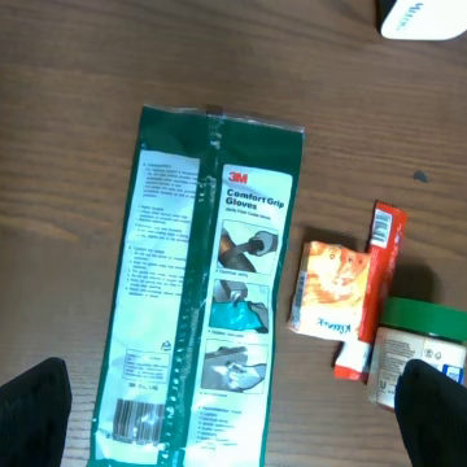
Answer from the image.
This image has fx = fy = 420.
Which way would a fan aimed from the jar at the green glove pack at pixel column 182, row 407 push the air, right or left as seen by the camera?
left
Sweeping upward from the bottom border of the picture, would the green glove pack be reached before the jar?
yes
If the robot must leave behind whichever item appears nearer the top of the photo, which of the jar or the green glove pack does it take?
the green glove pack
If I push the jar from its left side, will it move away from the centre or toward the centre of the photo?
away from the centre
